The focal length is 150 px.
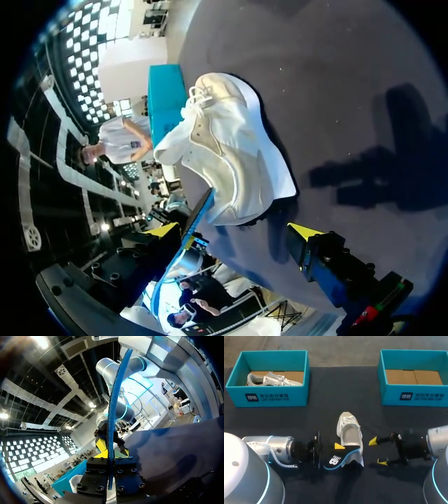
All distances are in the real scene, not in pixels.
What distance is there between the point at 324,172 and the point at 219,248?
601mm

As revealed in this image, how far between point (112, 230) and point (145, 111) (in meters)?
6.059

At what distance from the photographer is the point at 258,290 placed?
6.805ft

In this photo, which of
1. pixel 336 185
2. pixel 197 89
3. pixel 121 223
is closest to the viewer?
pixel 336 185

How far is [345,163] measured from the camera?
126 mm

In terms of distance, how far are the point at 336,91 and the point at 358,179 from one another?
9.7 centimetres

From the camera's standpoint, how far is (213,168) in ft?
0.743

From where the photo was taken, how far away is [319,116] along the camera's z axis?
140 mm

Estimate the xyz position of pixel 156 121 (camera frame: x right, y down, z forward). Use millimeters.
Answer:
(-278, -182, 455)

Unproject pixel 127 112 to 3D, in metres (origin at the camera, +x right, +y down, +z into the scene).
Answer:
(-4.958, -2.794, 5.151)

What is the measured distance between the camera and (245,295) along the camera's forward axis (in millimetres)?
1961

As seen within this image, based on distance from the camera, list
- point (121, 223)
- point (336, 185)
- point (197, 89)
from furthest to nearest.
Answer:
point (121, 223) > point (197, 89) > point (336, 185)

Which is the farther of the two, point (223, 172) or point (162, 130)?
point (162, 130)

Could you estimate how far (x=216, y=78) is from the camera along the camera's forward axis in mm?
214

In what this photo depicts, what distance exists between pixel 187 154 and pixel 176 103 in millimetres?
342

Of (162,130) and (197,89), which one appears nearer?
(197,89)

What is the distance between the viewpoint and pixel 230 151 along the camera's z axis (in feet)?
0.553

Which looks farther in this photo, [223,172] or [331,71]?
[223,172]

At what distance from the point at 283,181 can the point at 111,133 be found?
140.3 centimetres

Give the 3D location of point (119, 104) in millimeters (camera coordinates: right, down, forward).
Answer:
(-5071, -2990, 4536)

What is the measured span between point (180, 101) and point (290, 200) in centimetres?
47.8

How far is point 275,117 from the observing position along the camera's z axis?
196mm

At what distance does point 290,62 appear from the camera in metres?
0.141
